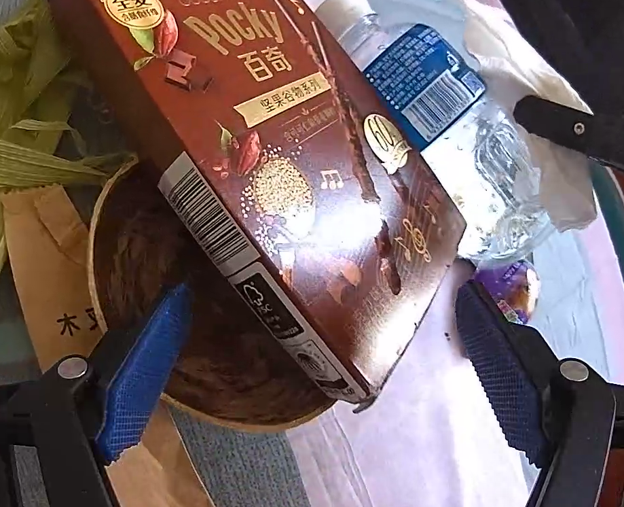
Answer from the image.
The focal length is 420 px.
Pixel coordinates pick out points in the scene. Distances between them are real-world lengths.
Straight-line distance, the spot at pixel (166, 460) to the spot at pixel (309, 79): 0.143 m.
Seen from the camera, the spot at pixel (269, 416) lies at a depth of 0.123 m.
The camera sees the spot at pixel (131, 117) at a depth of 0.102 m.
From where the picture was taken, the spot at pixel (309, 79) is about 0.131 m away.
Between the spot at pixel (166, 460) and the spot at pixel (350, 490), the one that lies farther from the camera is the spot at pixel (350, 490).
